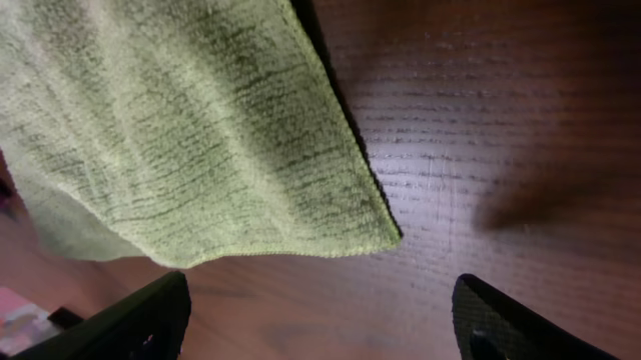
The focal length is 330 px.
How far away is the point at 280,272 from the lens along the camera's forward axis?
0.542ft

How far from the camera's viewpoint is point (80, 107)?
0.150 m

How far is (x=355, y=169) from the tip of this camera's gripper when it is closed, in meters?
0.043

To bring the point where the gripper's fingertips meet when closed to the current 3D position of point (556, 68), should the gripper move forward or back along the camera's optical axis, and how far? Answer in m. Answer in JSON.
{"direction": "back", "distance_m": 0.022}

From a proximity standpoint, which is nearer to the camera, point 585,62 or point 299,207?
point 585,62

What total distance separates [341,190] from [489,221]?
4.8 cm

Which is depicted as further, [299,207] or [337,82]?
[299,207]

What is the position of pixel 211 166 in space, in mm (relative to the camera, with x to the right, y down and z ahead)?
(-44, -5, 137)

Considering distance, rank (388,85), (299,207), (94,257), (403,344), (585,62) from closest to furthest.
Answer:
(585,62), (388,85), (299,207), (403,344), (94,257)

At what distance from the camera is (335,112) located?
0.103 m

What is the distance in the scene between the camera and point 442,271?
0.386 feet

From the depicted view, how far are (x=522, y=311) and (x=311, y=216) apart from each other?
7.4cm

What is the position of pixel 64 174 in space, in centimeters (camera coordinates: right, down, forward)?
(-14.6, -0.2, 18.6)

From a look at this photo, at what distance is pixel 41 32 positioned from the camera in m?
0.132

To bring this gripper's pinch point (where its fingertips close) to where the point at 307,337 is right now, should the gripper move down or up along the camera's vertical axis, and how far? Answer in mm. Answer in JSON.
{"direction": "down", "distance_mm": 57}

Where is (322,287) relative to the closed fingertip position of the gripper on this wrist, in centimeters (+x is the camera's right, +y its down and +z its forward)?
(0.2, 1.8, 6.1)

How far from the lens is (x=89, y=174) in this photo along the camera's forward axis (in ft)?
0.587

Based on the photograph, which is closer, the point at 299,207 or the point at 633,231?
the point at 633,231

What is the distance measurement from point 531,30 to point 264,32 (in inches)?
2.79

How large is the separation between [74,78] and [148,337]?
0.123 meters

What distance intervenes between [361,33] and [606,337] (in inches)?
4.71

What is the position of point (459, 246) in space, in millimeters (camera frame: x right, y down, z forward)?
(48, 23, 109)

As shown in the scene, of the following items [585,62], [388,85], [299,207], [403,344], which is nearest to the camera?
[585,62]

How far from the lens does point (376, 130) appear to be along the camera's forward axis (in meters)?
0.102

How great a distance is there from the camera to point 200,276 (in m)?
0.210

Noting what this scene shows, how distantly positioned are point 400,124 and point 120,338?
0.284ft

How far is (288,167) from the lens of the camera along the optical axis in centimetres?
11.7
